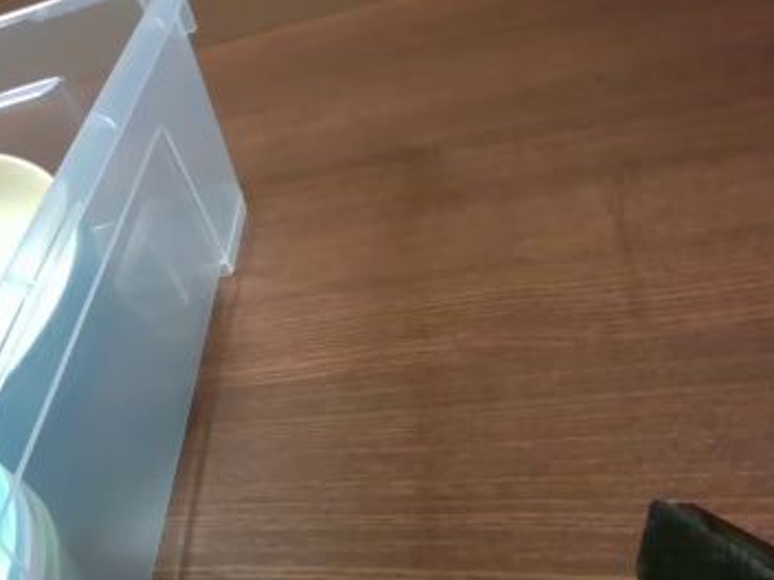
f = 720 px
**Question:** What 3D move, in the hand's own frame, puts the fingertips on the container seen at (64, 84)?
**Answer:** Left: 14.3 cm, up: 0.1 cm, forward: 32.7 cm.

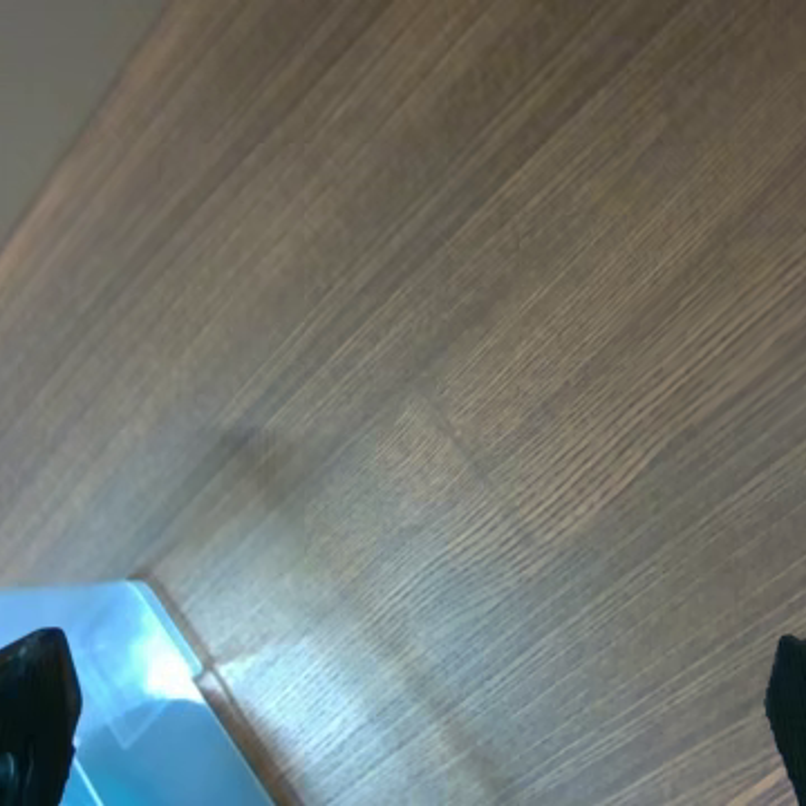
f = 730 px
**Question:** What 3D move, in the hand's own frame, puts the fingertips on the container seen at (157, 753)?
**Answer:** Left: 13.6 cm, down: 22.4 cm, forward: 16.9 cm.

